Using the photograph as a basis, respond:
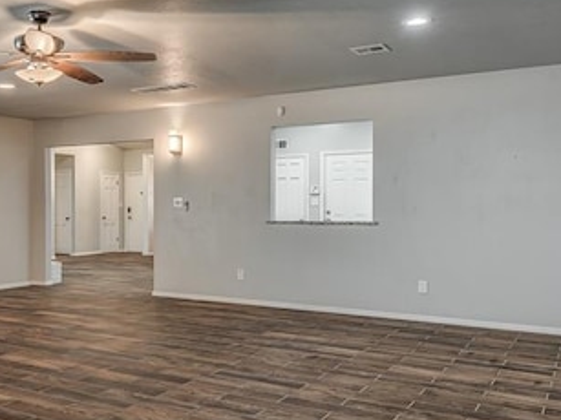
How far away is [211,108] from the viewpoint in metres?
7.95

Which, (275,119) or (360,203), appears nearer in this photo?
(275,119)

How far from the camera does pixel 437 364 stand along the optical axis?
496cm

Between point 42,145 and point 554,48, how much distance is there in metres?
6.82

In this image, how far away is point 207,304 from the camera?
7.67m

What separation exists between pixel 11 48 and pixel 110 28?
42.5 inches

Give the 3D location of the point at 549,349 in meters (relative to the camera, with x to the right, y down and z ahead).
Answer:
(2.20, 1.18, 5.64)

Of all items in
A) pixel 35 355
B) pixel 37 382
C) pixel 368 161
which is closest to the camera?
pixel 37 382

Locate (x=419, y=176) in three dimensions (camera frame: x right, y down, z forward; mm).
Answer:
(1406, -349, 6868)

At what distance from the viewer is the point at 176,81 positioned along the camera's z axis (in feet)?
21.3

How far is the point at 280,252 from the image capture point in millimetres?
7532

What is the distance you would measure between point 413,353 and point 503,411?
1465mm

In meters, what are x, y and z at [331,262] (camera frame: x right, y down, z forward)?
(0.54, 0.59, 7.26)

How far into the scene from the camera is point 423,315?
682cm

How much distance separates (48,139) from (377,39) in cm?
577

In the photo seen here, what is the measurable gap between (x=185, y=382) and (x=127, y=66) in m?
3.08

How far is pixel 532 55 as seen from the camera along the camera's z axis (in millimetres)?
5948

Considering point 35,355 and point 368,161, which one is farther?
point 368,161

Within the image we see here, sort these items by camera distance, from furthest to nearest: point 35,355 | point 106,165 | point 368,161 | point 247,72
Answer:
point 106,165 → point 368,161 → point 247,72 → point 35,355

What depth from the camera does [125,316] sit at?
21.6 ft

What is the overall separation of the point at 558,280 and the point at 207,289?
3891mm

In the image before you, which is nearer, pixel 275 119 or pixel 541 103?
pixel 541 103

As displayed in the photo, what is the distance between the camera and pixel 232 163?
7825 millimetres
